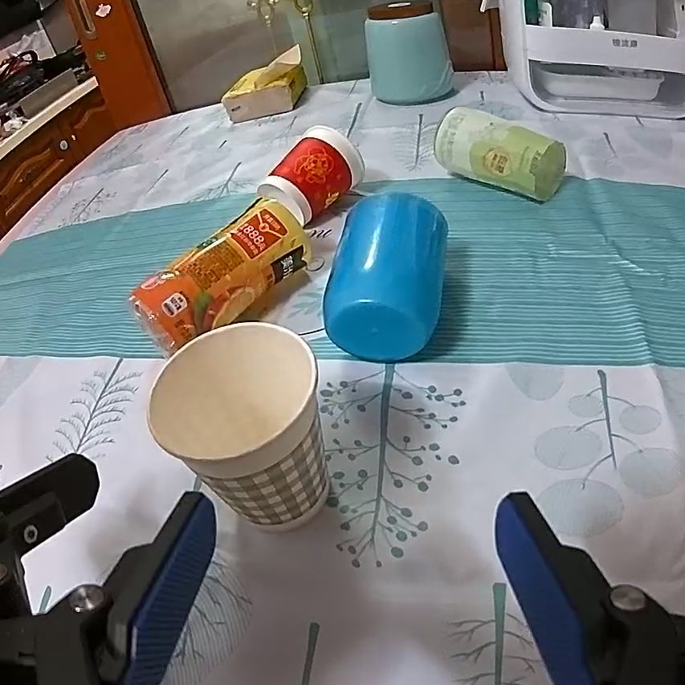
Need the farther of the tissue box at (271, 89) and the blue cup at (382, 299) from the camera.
tissue box
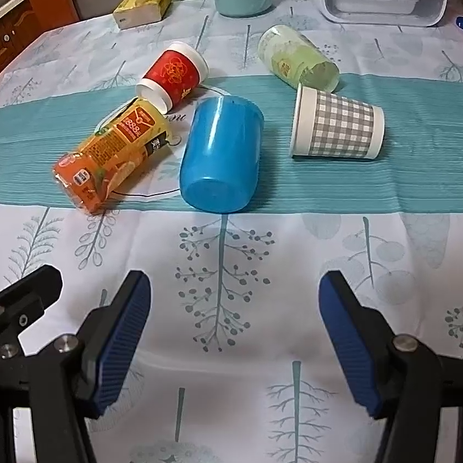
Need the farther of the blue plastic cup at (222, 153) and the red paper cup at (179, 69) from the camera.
red paper cup
